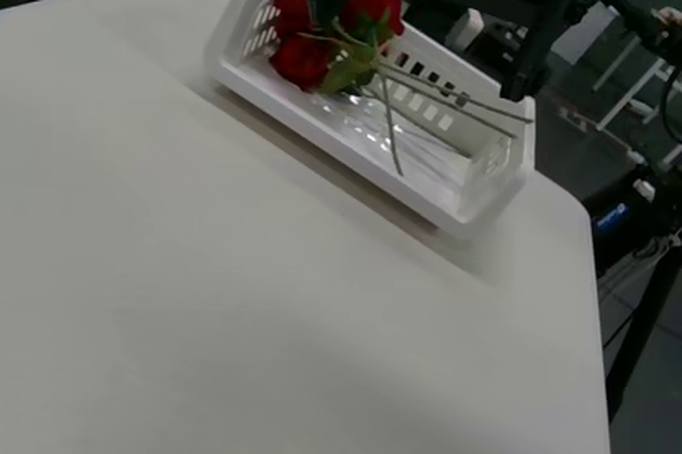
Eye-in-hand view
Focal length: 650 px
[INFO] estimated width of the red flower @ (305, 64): 67 mm
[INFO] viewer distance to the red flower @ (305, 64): 777 mm
